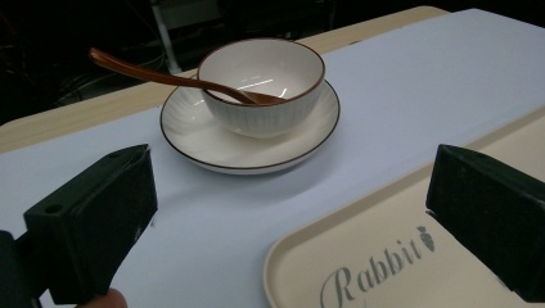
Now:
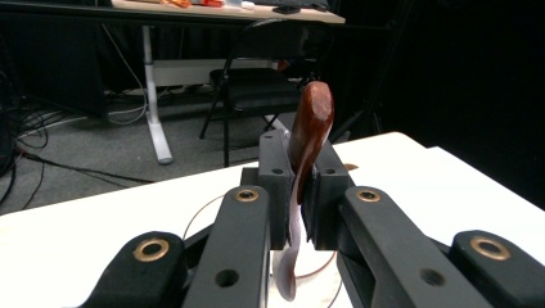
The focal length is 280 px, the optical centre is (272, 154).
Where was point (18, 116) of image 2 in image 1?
[52, 81]
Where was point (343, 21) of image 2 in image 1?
out of view
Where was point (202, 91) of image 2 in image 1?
[218, 31]
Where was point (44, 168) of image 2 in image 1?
hidden
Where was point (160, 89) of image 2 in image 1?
[173, 33]
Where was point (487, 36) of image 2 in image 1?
out of view
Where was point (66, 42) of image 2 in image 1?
out of view
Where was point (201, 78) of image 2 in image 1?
[211, 13]
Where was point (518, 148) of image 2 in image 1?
out of view
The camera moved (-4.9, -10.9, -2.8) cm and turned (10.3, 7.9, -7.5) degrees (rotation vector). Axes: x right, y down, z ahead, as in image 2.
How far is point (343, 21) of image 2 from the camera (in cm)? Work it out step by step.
Same point in image 1: out of view, so can't triangulate
Depth: about 130.2 cm
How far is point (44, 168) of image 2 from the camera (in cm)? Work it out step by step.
Same point in image 1: hidden, so can't triangulate
Depth: about 125.6 cm
